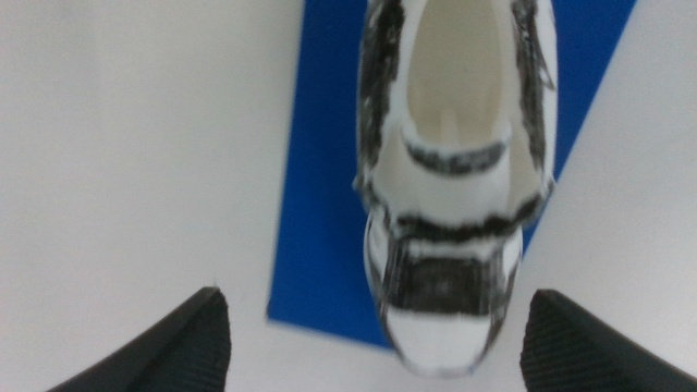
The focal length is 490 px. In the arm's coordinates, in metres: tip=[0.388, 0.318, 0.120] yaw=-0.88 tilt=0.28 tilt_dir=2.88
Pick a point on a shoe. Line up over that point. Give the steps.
Shoe: pixel (452, 185)
Where the gripper would land: (404, 221)
Offset right in the image ≈ 0.014 m
Offset up in the image ≈ 0.015 m
Image right, in the arm's axes = (cos(yaw), sin(yaw)) = (cos(-0.88), sin(-0.88)) = (0.637, -0.771)
Image up, in the arm's axes = (-sin(yaw), cos(yaw)) = (0.771, 0.637)
Move = offset right × image right + offset up × image up = 0.014 × (0.637, -0.771) + 0.015 × (0.771, 0.637) = (0.020, -0.001) m
Goal = tip + move = (0.388, 0.318) + (0.020, -0.001) = (0.408, 0.317) m
Length of the move = √(0.020² + (-0.001)²) = 0.02002 m
Lined up before the move (within 0.02 m)? 0.02002 ≥ 0.02, so no
